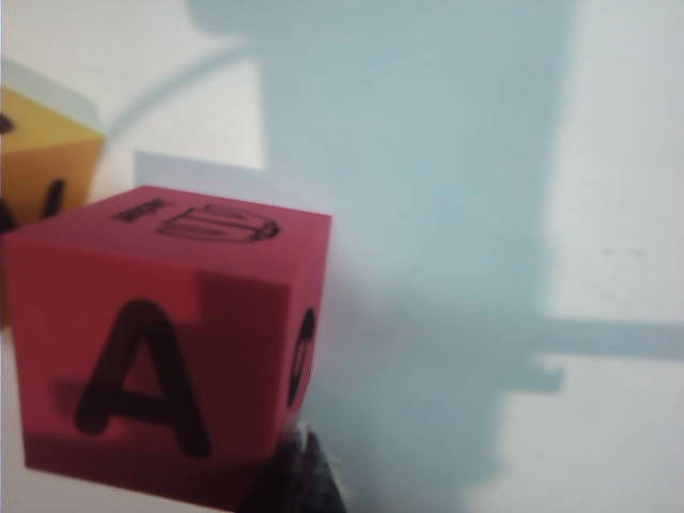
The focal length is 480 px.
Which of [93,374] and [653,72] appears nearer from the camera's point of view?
[93,374]

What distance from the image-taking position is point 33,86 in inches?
4.88

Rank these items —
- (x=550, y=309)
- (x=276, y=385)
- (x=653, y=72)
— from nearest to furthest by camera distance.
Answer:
(x=276, y=385)
(x=653, y=72)
(x=550, y=309)

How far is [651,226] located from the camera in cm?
12.4

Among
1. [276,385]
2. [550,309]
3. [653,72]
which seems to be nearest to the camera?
[276,385]

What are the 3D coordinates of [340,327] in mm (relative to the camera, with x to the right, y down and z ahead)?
(-2, 21, 140)

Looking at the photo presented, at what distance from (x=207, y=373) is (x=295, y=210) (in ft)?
0.181

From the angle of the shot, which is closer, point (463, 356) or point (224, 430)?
point (224, 430)

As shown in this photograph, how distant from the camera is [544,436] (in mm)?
147

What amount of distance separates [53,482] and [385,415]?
120mm

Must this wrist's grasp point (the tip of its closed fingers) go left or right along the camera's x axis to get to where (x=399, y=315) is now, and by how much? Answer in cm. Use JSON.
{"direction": "right", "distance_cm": 2.3}

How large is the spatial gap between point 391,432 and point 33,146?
0.121 metres

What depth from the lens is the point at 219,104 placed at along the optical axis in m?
0.122

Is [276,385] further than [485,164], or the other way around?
[485,164]

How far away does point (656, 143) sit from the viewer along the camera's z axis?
118 mm

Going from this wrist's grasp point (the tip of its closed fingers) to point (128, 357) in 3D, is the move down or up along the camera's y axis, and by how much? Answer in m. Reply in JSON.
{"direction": "up", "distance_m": 0.019}

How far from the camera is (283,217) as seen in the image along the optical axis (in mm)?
123

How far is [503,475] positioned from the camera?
0.152 metres

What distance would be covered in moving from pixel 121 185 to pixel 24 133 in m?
0.027

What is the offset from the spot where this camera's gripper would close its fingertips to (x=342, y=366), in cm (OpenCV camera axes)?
(0.7, -0.4, 4.9)

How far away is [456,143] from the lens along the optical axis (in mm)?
121

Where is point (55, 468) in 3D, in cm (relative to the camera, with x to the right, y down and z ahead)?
(-5.8, 4.2, 9.6)

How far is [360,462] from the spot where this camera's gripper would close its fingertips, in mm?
67

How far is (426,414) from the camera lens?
0.484 feet

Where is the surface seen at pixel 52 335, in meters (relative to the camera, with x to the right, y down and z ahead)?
(-0.052, 0.014, 0.086)

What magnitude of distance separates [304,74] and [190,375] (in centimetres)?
7.5

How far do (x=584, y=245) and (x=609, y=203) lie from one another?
0.012 metres
